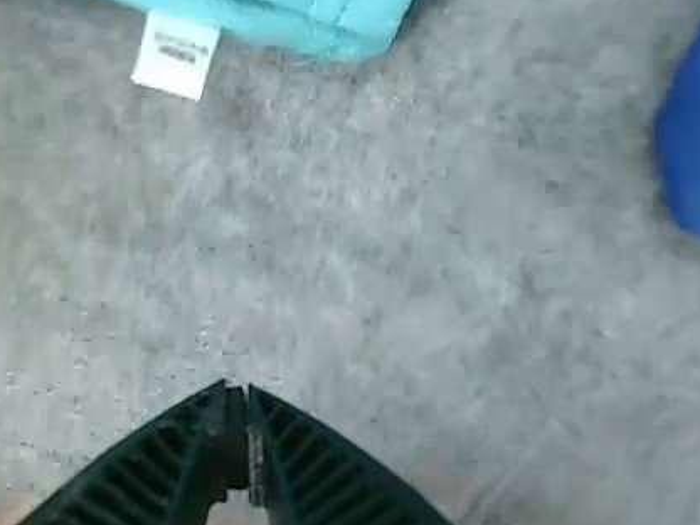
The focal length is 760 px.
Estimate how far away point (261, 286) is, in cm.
20.2
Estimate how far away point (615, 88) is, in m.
0.169
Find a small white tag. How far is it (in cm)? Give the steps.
Pixel: (177, 46)
Edge pixels: (139, 45), (209, 65)
Size in pixels = √((209 − 139)² + (65 − 45)²) = 73 px
Physical size ≈ 1.6 cm
Distance from the camera = focal length × physical size / size in pixels = 760 × 1.6 / 73 = 16.7 cm
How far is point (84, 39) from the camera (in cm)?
17.2
